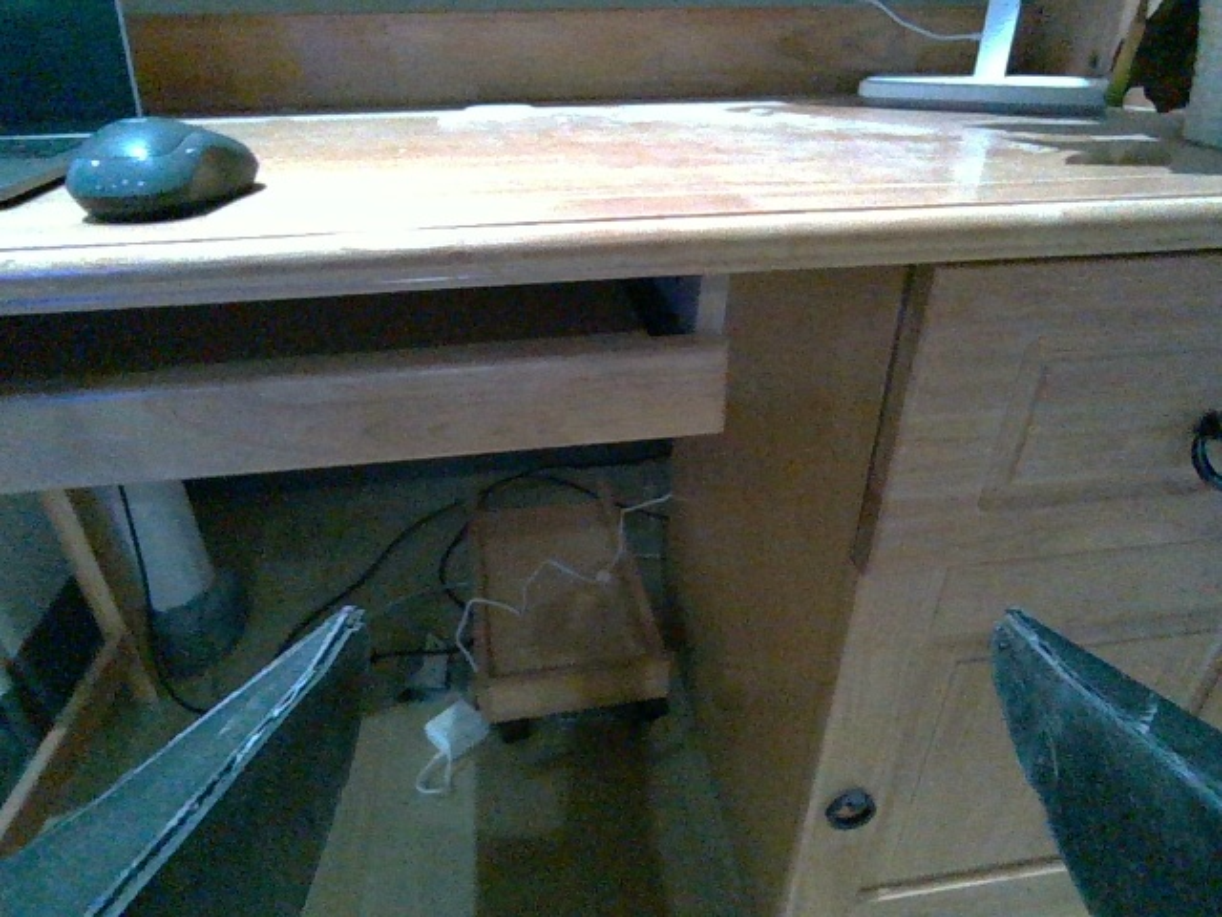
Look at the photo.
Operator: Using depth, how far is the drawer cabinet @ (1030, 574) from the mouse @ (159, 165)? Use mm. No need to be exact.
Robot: 521
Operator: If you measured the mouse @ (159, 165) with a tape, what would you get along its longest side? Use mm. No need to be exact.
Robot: 79
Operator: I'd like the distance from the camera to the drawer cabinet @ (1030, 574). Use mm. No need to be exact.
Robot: 476
